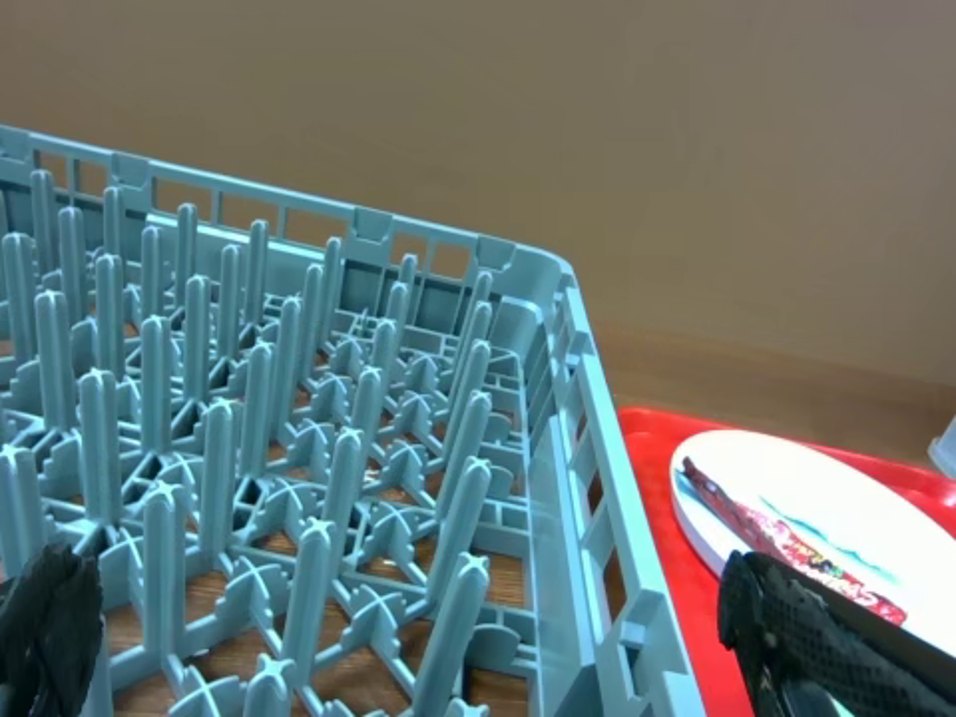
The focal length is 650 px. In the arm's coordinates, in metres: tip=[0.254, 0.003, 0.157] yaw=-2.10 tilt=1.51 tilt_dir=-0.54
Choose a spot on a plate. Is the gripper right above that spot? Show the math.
Plate: pixel (863, 528)
Where the gripper would land: below the image
Offset right in the image ≈ 0.331 m
Offset up in the image ≈ 0.244 m
Image right, in the arm's axes = (cos(yaw), sin(yaw)) = (cos(-2.10), sin(-2.10)) = (-0.505, -0.863)
Image up, in the arm's axes = (-sin(yaw), cos(yaw)) = (0.863, -0.505)
Move = offset right * image right + offset up * image up = 0.331 * (-0.505, -0.863) + 0.244 * (0.863, -0.505) = (0.043, -0.409) m
Goal = tip + move = (0.254, 0.003) + (0.043, -0.409) = (0.297, -0.406) m
Length of the move = sqrt(0.043^2 + (-0.409)^2) = 0.411 m
Lined up (within 0.02 m)? 0.411 >= 0.02, so no
